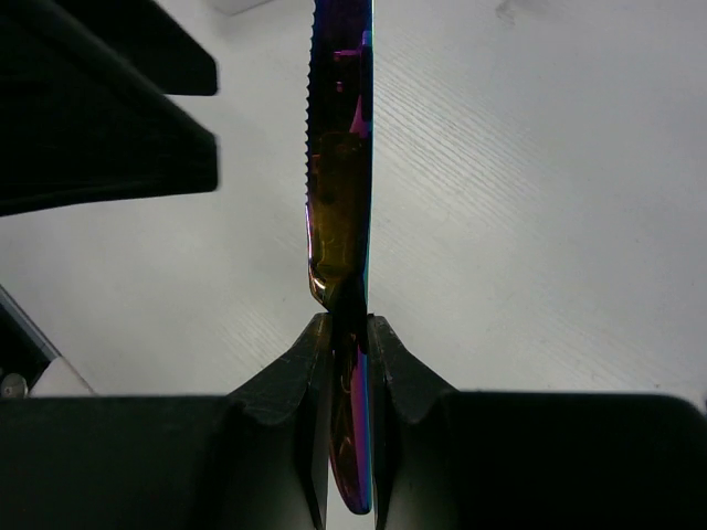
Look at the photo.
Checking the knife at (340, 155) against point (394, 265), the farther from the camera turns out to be point (394, 265).
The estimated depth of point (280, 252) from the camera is 13.2 inches.
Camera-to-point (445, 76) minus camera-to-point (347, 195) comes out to 7.3 inches.
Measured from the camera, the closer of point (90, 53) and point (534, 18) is point (90, 53).
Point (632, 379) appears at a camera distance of 10.5 inches.
